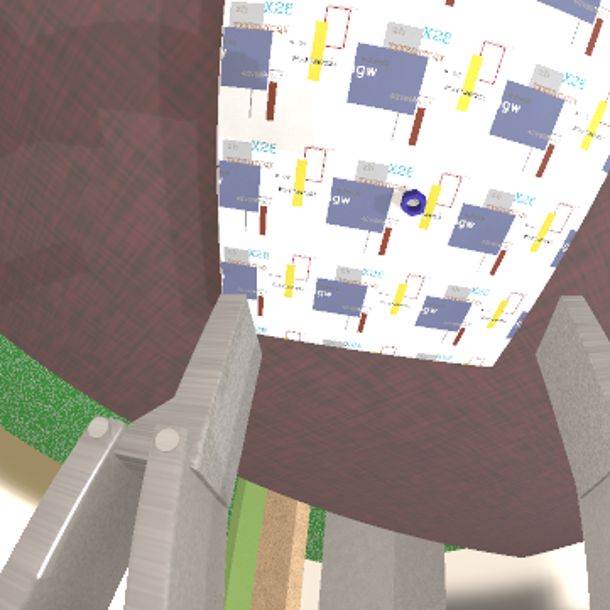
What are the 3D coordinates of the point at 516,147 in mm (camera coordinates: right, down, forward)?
(82, -62, 134)

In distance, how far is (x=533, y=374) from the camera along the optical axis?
0.259 metres

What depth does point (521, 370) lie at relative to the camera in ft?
0.845

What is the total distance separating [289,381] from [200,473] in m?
0.235

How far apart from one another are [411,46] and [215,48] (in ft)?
0.261

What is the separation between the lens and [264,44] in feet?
0.403

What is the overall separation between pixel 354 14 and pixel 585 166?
4.41 inches

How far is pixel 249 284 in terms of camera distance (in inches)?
8.24

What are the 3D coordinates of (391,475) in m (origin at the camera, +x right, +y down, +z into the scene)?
(0.091, 0.193, 0.417)

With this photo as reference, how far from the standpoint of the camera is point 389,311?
0.209 meters

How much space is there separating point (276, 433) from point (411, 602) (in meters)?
2.311

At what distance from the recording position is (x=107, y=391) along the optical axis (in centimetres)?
36.9

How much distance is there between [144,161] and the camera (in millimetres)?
183

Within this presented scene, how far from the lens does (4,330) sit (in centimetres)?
33.3
